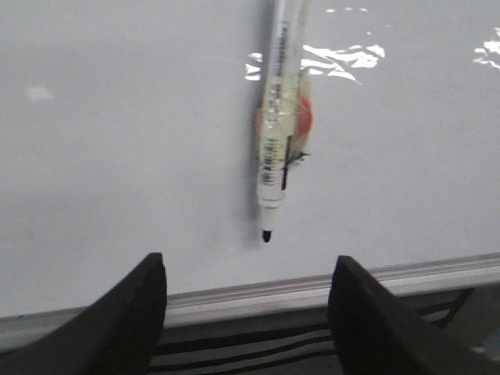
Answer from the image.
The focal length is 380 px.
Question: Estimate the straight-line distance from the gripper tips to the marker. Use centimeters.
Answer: The gap is 9.3 cm.

